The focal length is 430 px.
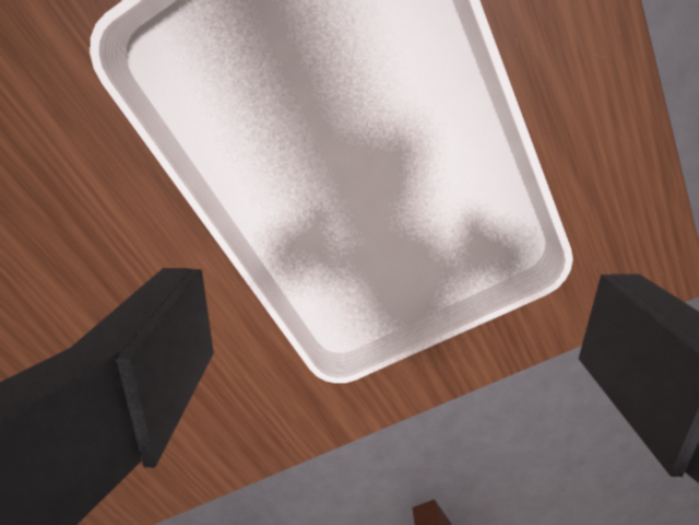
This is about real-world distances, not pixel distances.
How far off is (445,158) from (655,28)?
1044 millimetres

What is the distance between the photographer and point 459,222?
0.28m

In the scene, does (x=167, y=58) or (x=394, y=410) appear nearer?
(x=167, y=58)

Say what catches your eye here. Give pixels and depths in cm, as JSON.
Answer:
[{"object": "tray", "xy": [345, 162], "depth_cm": 26.8}]

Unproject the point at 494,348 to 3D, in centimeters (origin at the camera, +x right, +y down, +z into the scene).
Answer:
(11.2, 6.6, 33.0)

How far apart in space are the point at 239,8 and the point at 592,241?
26.6cm

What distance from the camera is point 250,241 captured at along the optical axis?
290 millimetres

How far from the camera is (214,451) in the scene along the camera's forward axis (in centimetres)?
37.2

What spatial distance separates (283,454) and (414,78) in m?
0.32

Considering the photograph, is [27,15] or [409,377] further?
[409,377]

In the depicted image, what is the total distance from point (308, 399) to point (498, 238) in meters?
0.20

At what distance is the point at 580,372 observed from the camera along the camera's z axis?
4.426 ft

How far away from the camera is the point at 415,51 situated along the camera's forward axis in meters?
0.24

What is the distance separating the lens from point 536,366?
134.0 cm

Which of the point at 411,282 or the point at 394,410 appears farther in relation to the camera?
the point at 394,410

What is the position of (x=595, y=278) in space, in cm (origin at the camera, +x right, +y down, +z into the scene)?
(17.6, 1.1, 30.5)

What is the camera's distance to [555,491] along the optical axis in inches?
61.76

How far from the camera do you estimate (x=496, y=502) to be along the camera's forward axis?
159.1 centimetres
